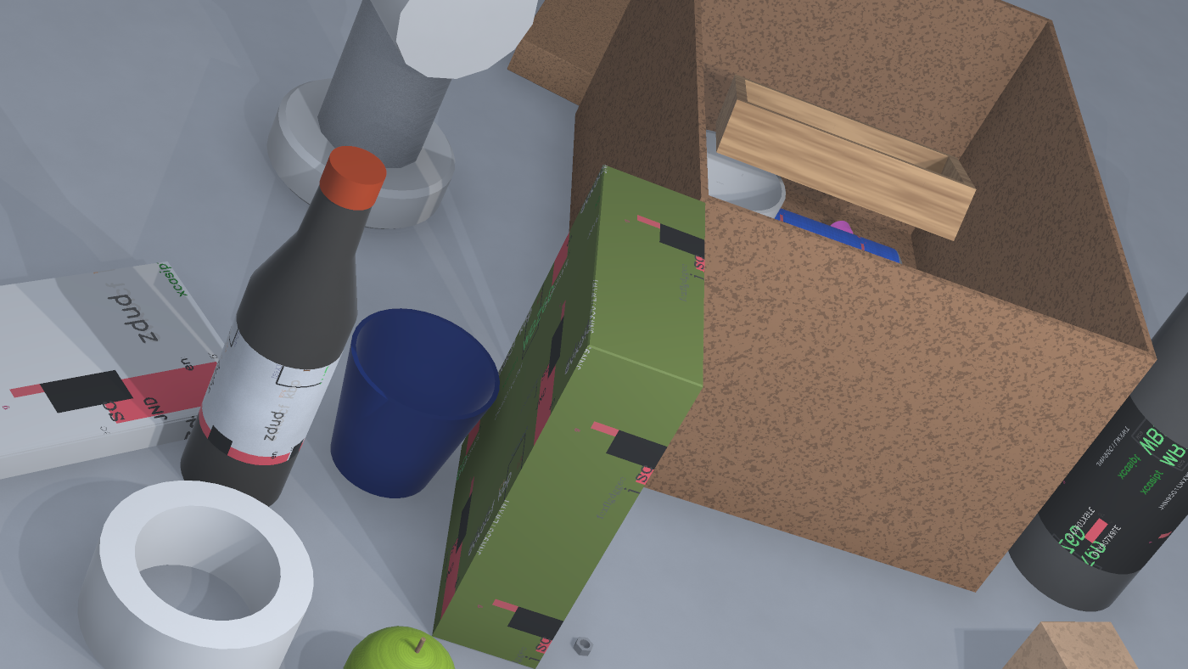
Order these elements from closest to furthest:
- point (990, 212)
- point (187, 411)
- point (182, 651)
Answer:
point (182, 651) → point (187, 411) → point (990, 212)

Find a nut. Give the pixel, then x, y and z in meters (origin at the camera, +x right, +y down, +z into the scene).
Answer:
(585, 643), at (-0.005, 0.178, 1.143)

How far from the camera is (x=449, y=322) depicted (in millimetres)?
1180

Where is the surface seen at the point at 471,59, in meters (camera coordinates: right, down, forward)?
(-0.079, -0.178, 1.289)

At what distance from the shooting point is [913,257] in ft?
5.253

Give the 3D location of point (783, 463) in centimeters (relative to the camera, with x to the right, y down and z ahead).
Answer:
(12.0, 8.2, 125.3)

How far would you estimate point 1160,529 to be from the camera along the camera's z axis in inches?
51.40

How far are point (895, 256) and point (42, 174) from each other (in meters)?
0.600

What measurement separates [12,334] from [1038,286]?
68.1cm

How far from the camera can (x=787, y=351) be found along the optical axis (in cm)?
119.5

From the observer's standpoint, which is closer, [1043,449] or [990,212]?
[1043,449]

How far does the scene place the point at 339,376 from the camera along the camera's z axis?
4.039ft

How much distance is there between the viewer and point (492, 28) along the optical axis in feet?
4.188

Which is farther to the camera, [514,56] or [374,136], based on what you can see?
[514,56]

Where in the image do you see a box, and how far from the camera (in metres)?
(576,418), 0.998 metres

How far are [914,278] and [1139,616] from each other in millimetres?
367

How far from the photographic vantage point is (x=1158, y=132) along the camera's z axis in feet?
6.455

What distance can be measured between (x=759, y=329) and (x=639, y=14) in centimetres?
35.9

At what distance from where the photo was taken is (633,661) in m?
1.151
